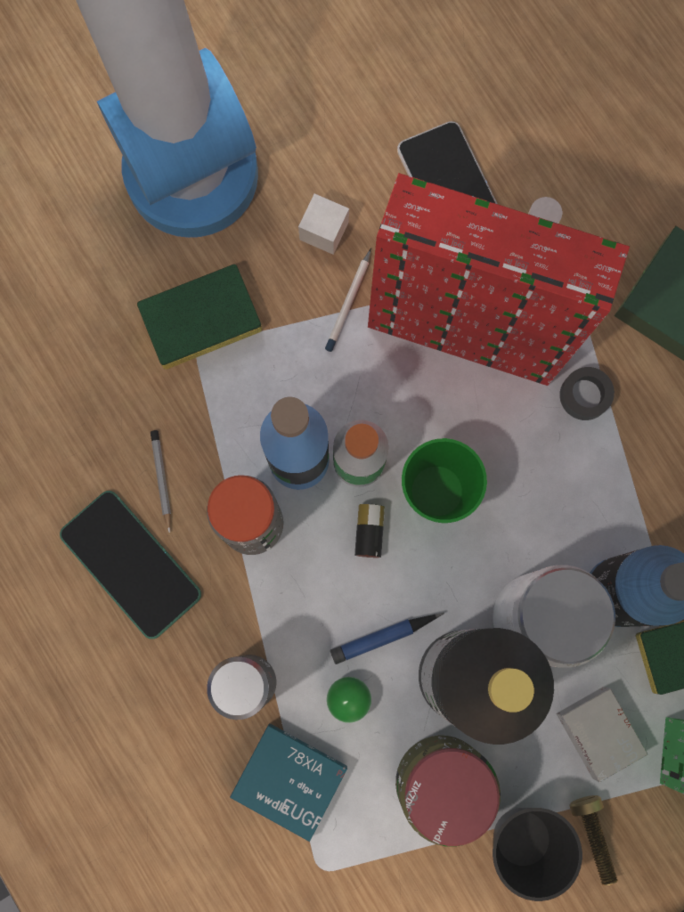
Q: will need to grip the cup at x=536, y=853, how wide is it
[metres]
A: Approximately 0.081 m.
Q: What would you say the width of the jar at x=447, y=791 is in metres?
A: Approximately 0.088 m.
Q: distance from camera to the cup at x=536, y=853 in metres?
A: Approximately 1.077 m.
